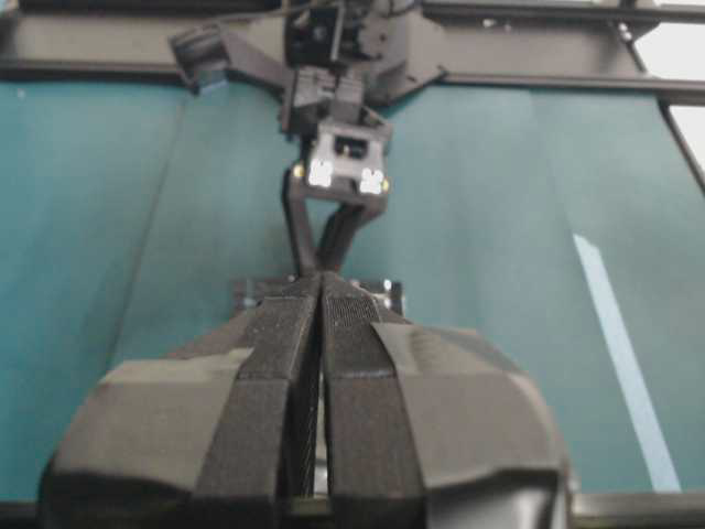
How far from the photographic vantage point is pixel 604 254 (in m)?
0.55

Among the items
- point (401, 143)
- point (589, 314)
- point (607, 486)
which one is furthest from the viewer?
point (401, 143)

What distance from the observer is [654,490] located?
401 mm

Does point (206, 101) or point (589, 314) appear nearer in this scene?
point (589, 314)

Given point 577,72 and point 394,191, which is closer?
point 394,191

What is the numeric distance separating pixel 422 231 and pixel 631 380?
19.1 centimetres

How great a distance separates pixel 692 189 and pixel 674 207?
1.46 inches

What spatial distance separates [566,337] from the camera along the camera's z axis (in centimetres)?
48.3

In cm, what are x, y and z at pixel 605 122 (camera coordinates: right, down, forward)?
(25.9, -13.4, 68.3)

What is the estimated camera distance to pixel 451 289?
0.52 meters

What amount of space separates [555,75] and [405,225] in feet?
0.95

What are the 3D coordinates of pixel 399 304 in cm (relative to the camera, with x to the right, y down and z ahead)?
(4.1, 3.1, 49.0)

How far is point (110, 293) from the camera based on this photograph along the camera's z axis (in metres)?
0.51

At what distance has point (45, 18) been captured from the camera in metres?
0.82

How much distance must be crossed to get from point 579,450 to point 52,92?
59.2cm

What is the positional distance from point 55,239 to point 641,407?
0.44m

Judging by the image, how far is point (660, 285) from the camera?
523mm

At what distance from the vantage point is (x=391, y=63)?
70.2cm

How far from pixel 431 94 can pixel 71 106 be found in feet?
1.18

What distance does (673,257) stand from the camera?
54.6 centimetres

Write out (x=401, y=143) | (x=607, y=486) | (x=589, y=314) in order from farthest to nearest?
(x=401, y=143) > (x=589, y=314) > (x=607, y=486)

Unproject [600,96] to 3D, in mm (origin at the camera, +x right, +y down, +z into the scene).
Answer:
(269, -168, 720)
